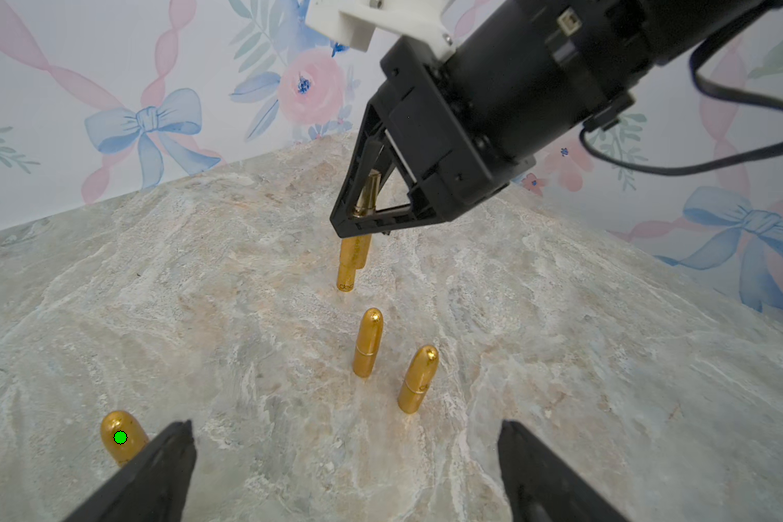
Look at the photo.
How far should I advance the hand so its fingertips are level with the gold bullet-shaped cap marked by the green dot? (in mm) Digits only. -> 65
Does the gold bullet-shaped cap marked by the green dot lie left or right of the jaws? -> left
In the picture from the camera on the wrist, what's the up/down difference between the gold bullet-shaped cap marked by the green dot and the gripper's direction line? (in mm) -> down: 95
